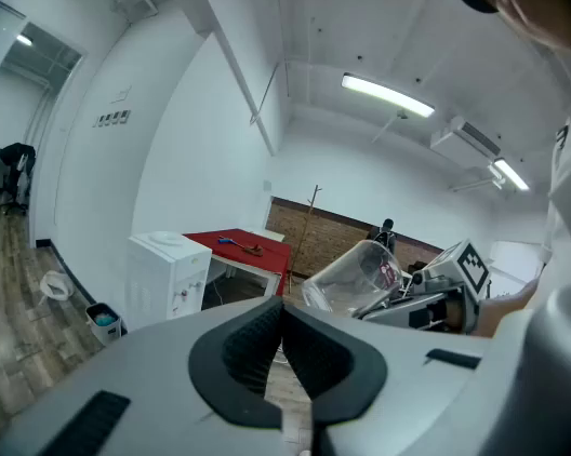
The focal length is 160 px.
1. What's nearer the camera in this picture, the spot at x=412, y=138 or the spot at x=198, y=97?
The spot at x=198, y=97.
2. How far away does the spot at x=317, y=192 sit from the point where this was shot, in m?
2.96 metres.
3. Find the distance between the spot at x=255, y=335 and the camera. I need it in m.
0.08 metres.
4. distance from camera to the spot at x=293, y=257, in m?
3.18 metres.
5. Find the depth of the spot at x=195, y=322. I need it in m.
0.07 metres.
6. how far away is the spot at x=281, y=177 from the camera in this shot
I need it in m.
3.00 metres.
